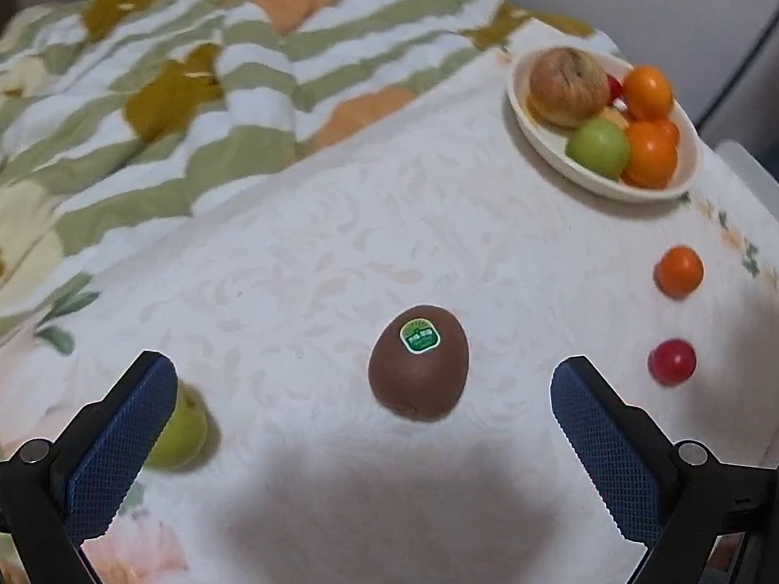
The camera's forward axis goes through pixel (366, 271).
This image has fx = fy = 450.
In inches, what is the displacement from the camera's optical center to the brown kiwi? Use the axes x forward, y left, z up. (8.4, -1.0, -2.6)
